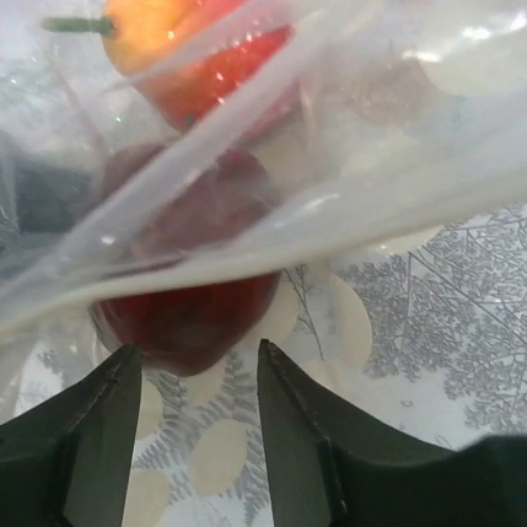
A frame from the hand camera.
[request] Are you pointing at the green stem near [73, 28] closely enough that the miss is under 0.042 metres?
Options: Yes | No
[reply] No
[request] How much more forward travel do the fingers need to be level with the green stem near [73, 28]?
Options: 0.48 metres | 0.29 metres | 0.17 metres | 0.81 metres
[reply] 0.17 metres
